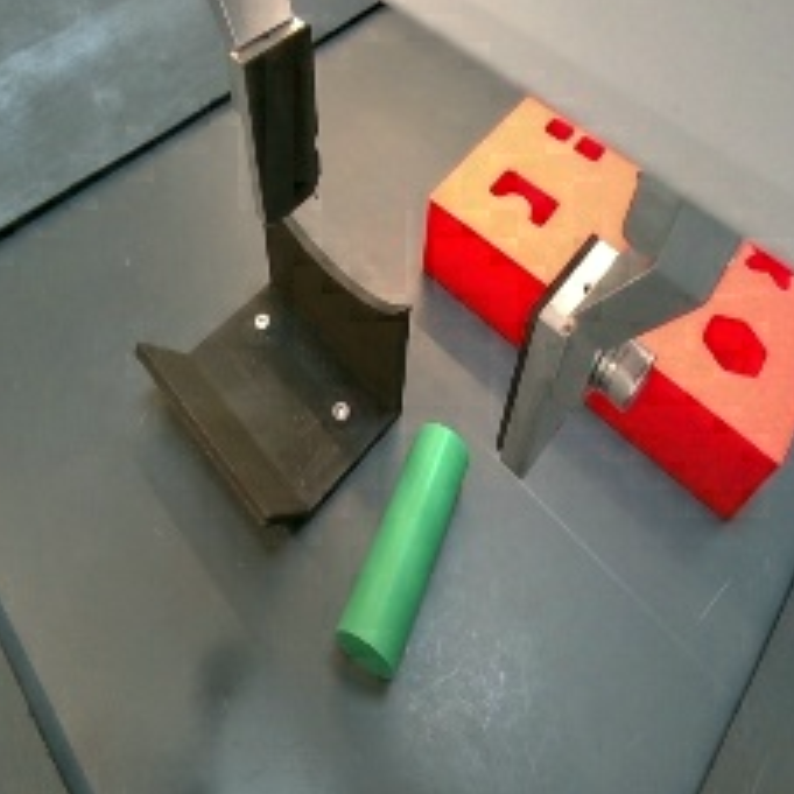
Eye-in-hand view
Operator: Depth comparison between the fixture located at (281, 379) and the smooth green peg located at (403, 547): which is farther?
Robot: The fixture
